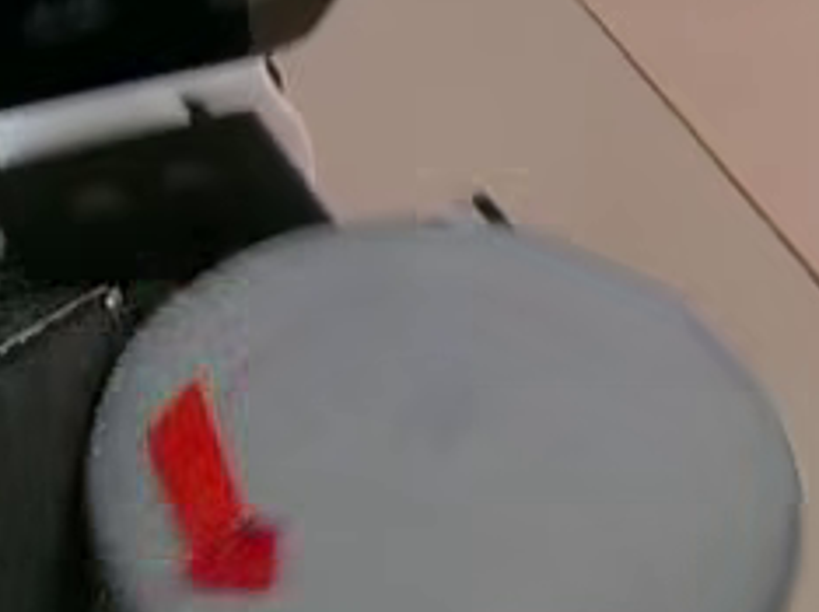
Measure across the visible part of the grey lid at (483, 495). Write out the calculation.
Physical span ≈ 4.4 cm
Edges: (97, 529), (794, 469)
Span in pixels = sqrt((794 - 97)^2 + (529 - 469)^2) = 700 px
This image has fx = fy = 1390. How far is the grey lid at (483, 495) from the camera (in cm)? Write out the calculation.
Depth = focal length * physical span / span in pixels = 1390 * 4.4 / 700 = 8.7 cm
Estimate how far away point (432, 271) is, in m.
0.100
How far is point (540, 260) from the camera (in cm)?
10.1
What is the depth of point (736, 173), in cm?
46.9
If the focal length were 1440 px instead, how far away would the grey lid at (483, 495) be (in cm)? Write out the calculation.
Depth = focal length * physical span / span in pixels = 1440 * 4.4 / 700 = 9.1 cm
